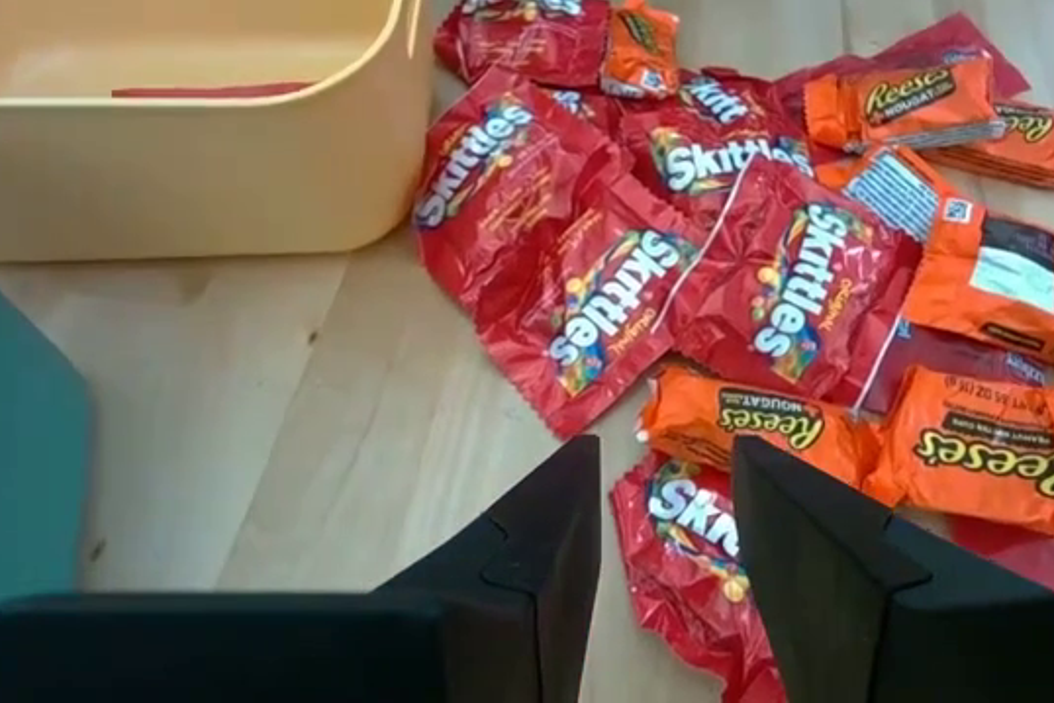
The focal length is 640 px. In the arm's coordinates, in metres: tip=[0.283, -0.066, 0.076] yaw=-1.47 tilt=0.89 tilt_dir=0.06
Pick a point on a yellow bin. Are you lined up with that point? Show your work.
Yellow bin: at (128, 177)
Where the gripper would land if lowered vertically: (642, 567)
Offset right in the image ≈ -0.149 m
Offset up in the image ≈ 0.095 m
Image right, in the arm's axes = (cos(yaw), sin(yaw)) = (cos(-1.47), sin(-1.47)) = (0.101, -0.995)
Image up, in the arm's axes = (-sin(yaw), cos(yaw)) = (0.995, 0.101)
Move = offset right × image right + offset up × image up = -0.149 × (0.101, -0.995) + 0.095 × (0.995, 0.101) = (0.079, 0.158) m
New position = tip + move = (0.283, -0.066) + (0.079, 0.158) = (0.362, 0.092) m
Distance to move = √(0.079² + 0.158²) = 0.177 m
Lined up (within 0.02 m)? 0.177 ≥ 0.02, so no
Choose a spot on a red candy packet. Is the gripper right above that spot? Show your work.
Red candy packet: at (672, 496)
Where the gripper would land if lowered vertically: (642, 567)
Offset right in the image ≈ 0.009 m
Offset up in the image ≈ 0.020 m
Image right, in the arm's axes = (cos(yaw), sin(yaw)) = (cos(-1.47), sin(-1.47)) = (0.101, -0.995)
Image up, in the arm's axes = (-sin(yaw), cos(yaw)) = (0.995, 0.101)
Move = offset right × image right + offset up × image up = 0.009 × (0.101, -0.995) + 0.020 × (0.995, 0.101) = (0.021, -0.007) m
New position = tip + move = (0.283, -0.066) + (0.021, -0.007) = (0.304, -0.073) m
Distance to move = √(0.021² + (-0.007)²) = 0.022 m
Lined up (within 0.02 m)? 0.022 ≥ 0.02, so no
